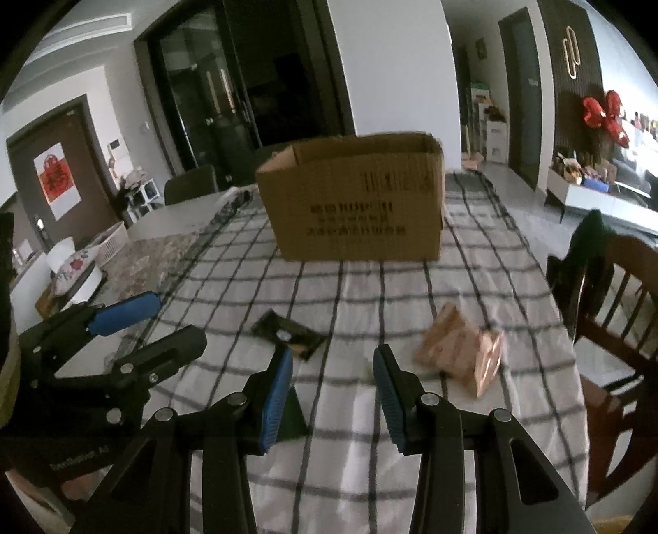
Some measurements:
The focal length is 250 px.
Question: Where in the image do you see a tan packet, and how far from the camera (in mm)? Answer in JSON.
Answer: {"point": [461, 349], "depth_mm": 192}

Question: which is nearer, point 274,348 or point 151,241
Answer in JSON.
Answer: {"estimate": "point 274,348"}

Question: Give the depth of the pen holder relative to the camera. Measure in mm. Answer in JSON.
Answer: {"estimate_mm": null}

